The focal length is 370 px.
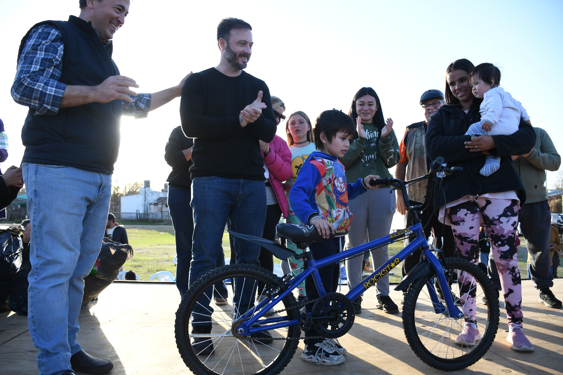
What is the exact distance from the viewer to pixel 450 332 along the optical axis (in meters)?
2.46

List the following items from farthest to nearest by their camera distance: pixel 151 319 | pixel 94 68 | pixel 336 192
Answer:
pixel 151 319
pixel 336 192
pixel 94 68

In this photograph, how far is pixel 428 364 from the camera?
2.03 meters

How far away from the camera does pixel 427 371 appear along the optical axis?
2.04 m

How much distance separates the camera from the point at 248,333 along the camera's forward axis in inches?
74.4

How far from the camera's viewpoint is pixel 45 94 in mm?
1666

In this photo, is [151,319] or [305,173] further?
[151,319]

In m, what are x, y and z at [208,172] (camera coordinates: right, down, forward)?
(-0.45, -0.09, 2.27)

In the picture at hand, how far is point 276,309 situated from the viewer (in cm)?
222

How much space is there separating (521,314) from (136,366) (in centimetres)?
241

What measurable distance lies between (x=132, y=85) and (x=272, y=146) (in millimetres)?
1519

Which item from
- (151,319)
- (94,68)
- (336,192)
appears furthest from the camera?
(151,319)

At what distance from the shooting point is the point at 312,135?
11.7 feet

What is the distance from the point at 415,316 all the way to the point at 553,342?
3.07 ft

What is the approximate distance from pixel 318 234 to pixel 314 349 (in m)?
0.75

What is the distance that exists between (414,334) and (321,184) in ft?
3.28

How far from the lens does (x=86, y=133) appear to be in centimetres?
185

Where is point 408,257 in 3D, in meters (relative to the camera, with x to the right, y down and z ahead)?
(1.18, 0.65, 3.42)

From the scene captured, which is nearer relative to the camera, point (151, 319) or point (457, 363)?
point (457, 363)

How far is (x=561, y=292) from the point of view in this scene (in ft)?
12.8

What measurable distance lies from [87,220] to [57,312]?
493 millimetres

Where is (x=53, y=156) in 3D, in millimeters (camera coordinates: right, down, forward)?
(-1075, -147, 1739)

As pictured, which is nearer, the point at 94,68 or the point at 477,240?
the point at 94,68
